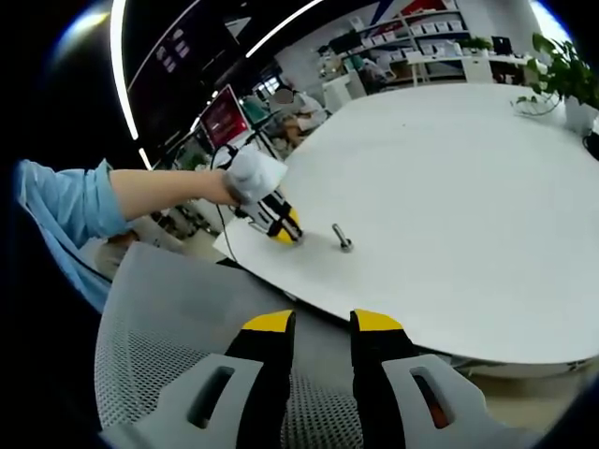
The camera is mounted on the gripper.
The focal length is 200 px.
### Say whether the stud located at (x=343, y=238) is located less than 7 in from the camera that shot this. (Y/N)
N

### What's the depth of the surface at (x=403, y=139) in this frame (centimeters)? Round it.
49 cm

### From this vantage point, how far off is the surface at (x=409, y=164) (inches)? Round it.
16 in

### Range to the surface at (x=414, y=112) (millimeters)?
587 mm

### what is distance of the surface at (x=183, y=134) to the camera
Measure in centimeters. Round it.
389 cm

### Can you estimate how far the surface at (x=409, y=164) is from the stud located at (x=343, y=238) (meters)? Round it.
0.25 m

